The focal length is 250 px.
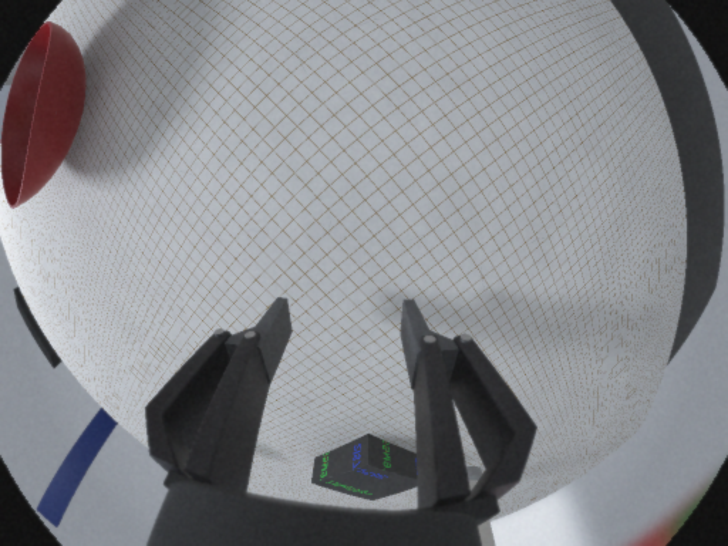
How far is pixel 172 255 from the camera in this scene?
150 mm

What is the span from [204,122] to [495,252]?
0.204 metres

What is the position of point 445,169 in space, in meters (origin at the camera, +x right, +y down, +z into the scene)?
(0.046, -0.058, 0.129)

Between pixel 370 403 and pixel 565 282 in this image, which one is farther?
pixel 370 403

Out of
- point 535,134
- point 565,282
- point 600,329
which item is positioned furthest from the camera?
point 600,329

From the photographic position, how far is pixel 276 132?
0.122 m

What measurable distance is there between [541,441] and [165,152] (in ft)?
1.792

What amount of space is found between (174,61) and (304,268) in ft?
0.595

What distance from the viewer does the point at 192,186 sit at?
132mm

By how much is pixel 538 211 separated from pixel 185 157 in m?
0.234

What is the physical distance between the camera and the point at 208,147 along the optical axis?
0.122 metres

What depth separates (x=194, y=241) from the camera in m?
0.146

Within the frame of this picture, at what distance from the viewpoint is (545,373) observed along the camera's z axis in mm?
194

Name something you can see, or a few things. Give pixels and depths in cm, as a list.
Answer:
- box [367, 468]: 19.0 cm

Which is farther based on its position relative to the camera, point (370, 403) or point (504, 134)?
point (370, 403)

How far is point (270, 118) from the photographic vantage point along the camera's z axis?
0.388 ft

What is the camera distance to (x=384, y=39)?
9.9 cm

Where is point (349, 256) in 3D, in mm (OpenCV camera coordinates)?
(-9, -10, 150)
